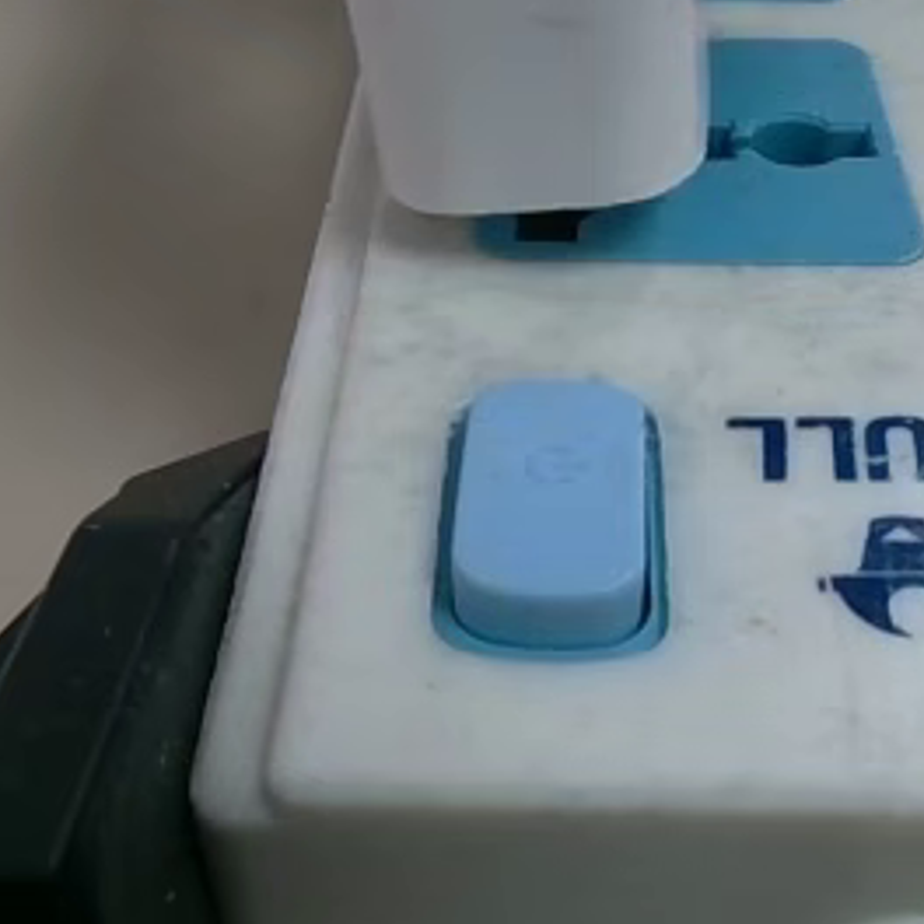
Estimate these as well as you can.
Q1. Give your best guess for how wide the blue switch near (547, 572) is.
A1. approximately 0.012 metres

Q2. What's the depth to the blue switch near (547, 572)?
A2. approximately 0.075 metres

